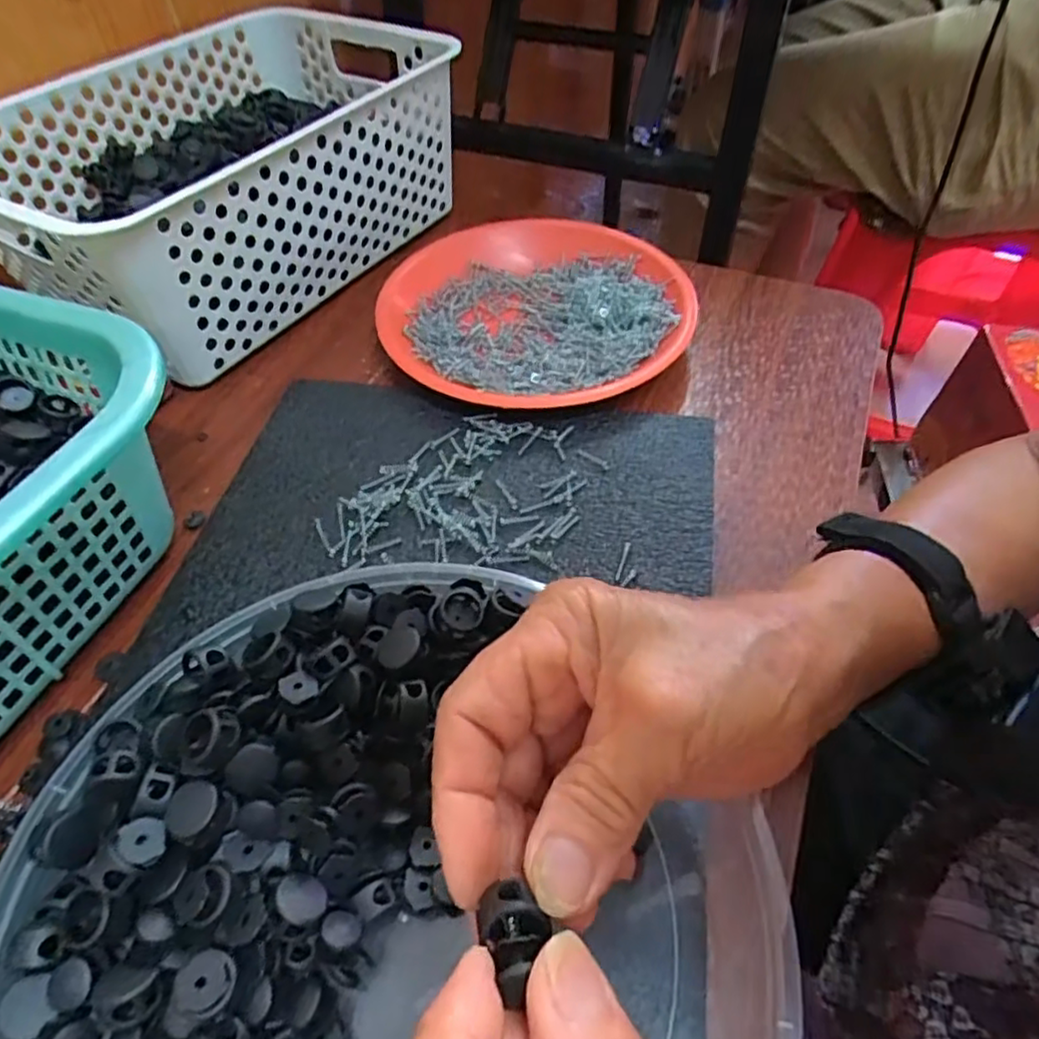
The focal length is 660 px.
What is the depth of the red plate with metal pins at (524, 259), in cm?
42.6
